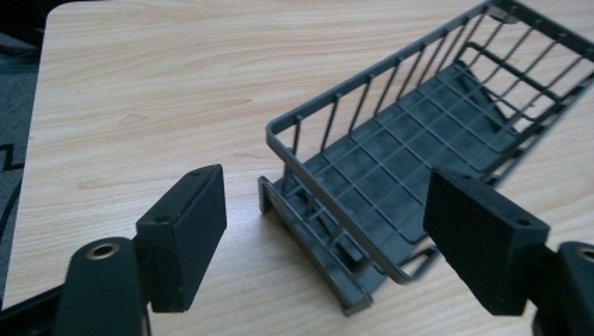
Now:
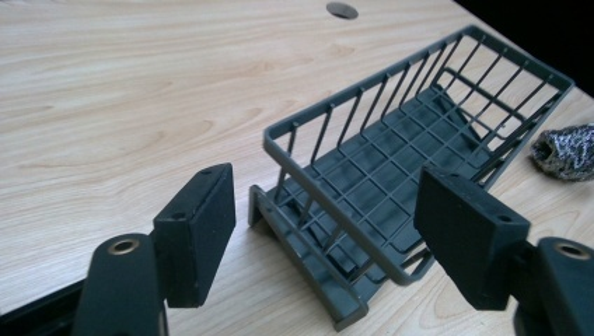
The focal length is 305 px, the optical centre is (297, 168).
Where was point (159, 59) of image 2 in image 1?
[327, 59]
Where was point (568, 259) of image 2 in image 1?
on the gripper
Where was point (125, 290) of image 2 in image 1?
on the gripper
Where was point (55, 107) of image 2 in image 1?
[249, 100]
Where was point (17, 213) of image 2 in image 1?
[237, 195]
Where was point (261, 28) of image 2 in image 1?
[416, 31]
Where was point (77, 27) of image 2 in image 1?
[255, 23]
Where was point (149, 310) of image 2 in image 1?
on the gripper
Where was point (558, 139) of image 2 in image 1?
out of view
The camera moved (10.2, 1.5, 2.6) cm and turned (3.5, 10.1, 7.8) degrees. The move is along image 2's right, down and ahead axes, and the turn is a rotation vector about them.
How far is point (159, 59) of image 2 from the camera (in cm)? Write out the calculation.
In image 1: (327, 59)
Lens distortion: small
Corrected for the turn = (327, 59) rotated by (-3.5, -10.1, -7.8) degrees = (260, 80)
Shift in x = 260 − 159 = 101 px
Pixels from centre = 260 − 297 = -37 px
Depth = (focal length × move right − pixels from centre × move ahead) / shift = (305 × 10.2 − (-37) × 2.6) / 101 = (3111 − (-96.2)) / 101 = 3207.2 / 101 = 31.8 cm
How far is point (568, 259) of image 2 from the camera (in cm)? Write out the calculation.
In image 1: it moves with the camera, so can't triangulate
Estimated depth ≈ 5.7 cm
